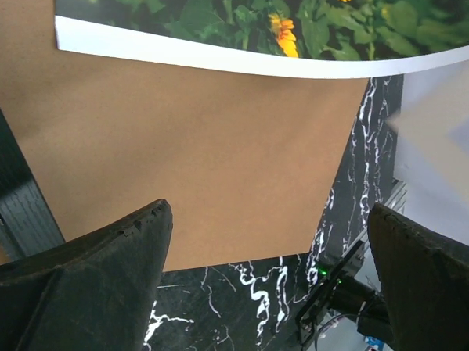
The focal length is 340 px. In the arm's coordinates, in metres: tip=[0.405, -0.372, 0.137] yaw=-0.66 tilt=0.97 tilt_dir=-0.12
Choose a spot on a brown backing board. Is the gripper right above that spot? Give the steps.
Brown backing board: at (138, 132)
Spot straight below the gripper: (129, 145)
Error right in the picture ≈ 0.007 m
Error up in the picture ≈ 0.007 m
Picture right, in the arm's axes = (cos(yaw), sin(yaw)) = (cos(-0.66), sin(-0.66)) = (0.790, -0.613)
Picture up, in the arm's axes = (-sin(yaw), cos(yaw)) = (0.613, 0.790)
Move = error right × picture right + error up × picture up = 0.007 × (0.790, -0.613) + 0.007 × (0.613, 0.790) = (0.010, 0.001) m
Target = tip + move = (0.405, -0.372) + (0.010, 0.001) = (0.415, -0.371) m
Distance to move = √(0.010² + 0.001²) = 0.010 m
Lined up (within 0.02 m)? 0.010 < 0.02, so yes
